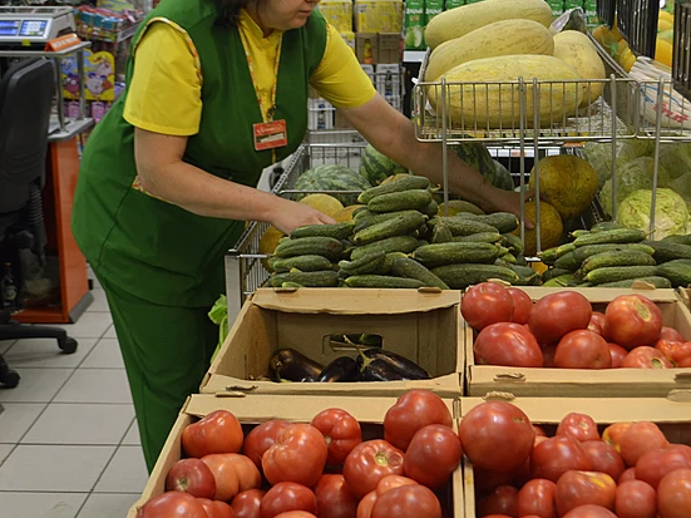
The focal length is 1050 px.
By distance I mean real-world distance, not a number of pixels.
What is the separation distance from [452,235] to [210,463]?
0.97m

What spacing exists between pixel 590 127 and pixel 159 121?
100cm

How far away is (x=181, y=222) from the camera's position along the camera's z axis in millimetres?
2605

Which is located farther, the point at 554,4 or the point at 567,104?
the point at 554,4

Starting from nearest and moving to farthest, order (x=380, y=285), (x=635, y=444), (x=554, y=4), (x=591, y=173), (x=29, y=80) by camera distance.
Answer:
(x=635, y=444)
(x=380, y=285)
(x=591, y=173)
(x=29, y=80)
(x=554, y=4)

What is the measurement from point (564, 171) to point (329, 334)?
2.76 ft

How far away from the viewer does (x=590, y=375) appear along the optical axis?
5.81ft

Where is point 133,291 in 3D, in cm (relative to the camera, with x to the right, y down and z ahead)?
(-53, 8, 268)

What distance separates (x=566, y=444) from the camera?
5.02ft

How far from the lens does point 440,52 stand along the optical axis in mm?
2677

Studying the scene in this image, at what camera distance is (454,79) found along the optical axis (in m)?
2.44

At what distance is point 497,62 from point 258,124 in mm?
587

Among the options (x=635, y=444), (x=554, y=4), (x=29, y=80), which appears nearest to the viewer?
(x=635, y=444)

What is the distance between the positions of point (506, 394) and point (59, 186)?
3.66 meters

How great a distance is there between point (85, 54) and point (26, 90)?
5.19 ft

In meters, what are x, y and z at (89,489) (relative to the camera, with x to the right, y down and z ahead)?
(-0.84, 0.76, 3.51)

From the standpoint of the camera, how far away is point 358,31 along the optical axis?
16.4 feet

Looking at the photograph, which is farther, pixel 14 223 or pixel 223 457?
pixel 14 223

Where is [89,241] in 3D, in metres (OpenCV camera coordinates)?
(-0.65, -0.05, 2.70)

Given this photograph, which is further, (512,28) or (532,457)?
(512,28)

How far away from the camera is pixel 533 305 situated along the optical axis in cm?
208

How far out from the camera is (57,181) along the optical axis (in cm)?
494

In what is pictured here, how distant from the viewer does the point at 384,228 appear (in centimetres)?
227
